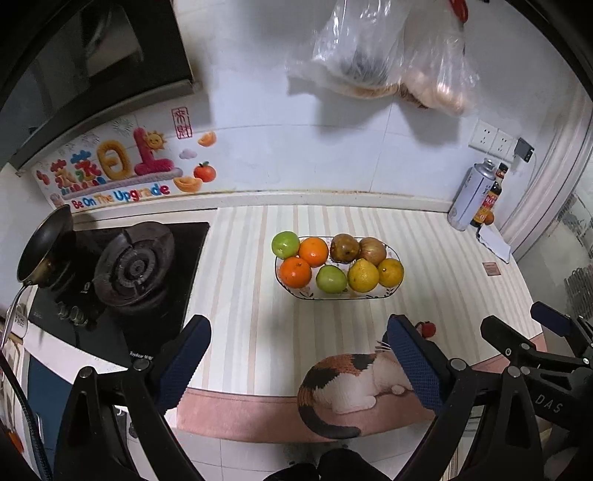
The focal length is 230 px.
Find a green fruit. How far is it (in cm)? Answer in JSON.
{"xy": [285, 242], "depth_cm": 44.4}
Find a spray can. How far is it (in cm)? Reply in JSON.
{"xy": [478, 182], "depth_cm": 45.7}
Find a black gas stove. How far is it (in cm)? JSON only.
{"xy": [118, 299], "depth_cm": 38.5}
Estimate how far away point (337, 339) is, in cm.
40.0
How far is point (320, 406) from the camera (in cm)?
32.2
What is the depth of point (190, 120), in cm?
41.1
